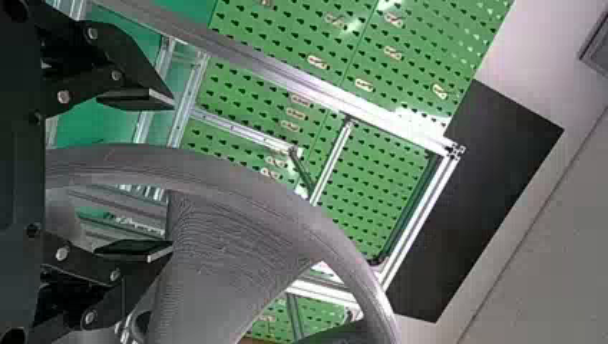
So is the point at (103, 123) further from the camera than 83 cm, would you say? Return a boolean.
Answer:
False
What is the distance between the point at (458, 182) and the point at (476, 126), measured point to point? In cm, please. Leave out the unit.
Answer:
26.7
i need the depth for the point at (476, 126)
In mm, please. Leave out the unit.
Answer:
1384
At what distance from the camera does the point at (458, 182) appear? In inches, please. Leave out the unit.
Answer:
57.1
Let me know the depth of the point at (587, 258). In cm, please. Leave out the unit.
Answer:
149.0
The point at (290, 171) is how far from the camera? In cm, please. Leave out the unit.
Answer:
122.2
